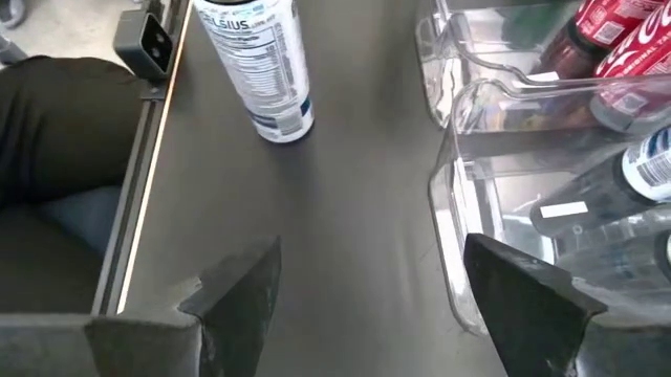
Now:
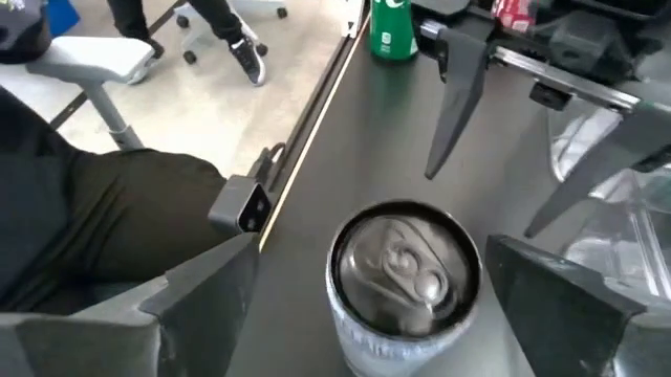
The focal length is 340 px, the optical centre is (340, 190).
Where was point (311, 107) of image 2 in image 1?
out of view
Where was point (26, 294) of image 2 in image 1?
out of view
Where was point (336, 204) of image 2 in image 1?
hidden
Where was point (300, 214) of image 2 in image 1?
[201, 48]
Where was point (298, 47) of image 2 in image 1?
out of view
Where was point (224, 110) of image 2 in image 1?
hidden
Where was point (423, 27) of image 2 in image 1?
out of view
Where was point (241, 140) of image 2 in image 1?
hidden
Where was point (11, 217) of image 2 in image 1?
out of view
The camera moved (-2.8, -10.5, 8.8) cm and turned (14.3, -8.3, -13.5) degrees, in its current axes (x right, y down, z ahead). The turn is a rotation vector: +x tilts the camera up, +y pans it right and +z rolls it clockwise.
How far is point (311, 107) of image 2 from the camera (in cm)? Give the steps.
Same point in image 1: out of view, so can't triangulate
Estimated depth ≈ 41.6 cm
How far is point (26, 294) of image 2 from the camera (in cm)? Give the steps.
Same point in image 1: out of view, so can't triangulate
Estimated depth ≈ 43.1 cm
